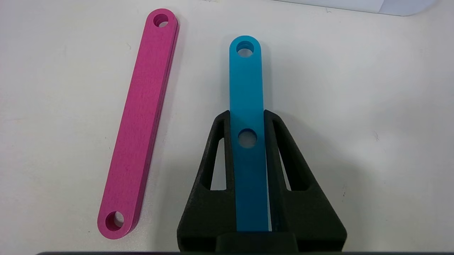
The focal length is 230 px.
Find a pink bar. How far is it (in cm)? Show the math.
Pixel: (155, 51)
Edges: (121, 120), (157, 128)
Apparent size = √((157 − 121)² + (128 − 120)²) = 37 px
Physical size ≈ 1.9 cm
Depth = focal length × physical size / apparent size = 230 × 1.9 / 37 = 11.8 cm
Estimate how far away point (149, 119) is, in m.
0.120
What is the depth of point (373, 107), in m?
0.118
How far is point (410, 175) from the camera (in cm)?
11.2
